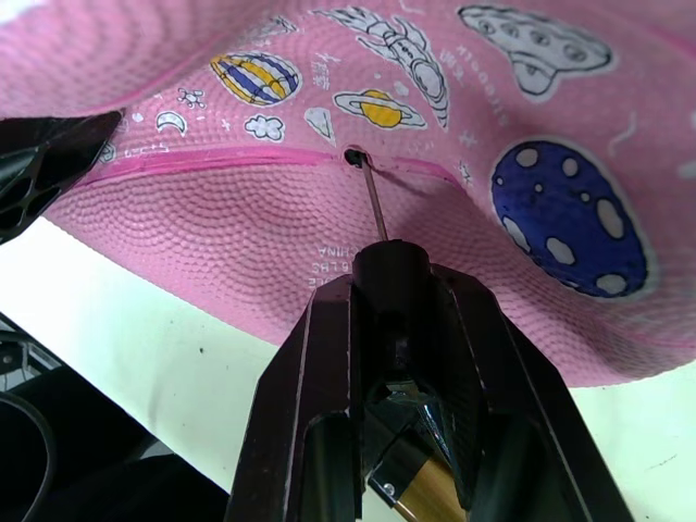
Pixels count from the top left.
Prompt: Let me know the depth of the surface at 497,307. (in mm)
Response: ~75 millimeters.

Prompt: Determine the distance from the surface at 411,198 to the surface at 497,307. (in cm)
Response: ~4.2 centimeters.

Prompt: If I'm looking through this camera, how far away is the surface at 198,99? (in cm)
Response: ~10.1 centimeters.

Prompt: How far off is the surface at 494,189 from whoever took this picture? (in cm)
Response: ~7.4 centimeters.

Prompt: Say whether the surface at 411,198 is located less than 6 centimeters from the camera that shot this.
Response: Nope.

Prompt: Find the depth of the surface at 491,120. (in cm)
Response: ~6.7 centimeters.

